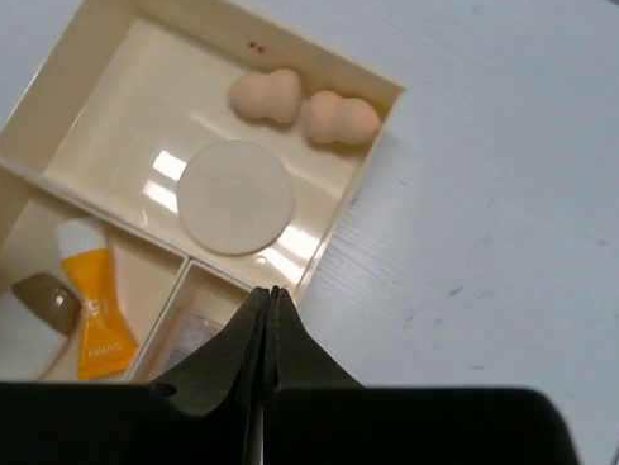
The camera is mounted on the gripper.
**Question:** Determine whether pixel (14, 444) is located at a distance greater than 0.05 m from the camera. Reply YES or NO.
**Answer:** NO

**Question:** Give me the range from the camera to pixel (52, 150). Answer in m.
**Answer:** about 0.374 m

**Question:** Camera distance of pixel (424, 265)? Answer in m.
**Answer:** about 0.393 m

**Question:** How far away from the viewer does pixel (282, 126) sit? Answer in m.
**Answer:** about 0.398 m

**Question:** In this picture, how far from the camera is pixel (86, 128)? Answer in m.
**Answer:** about 0.386 m

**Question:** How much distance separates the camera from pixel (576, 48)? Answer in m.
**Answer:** about 0.430 m

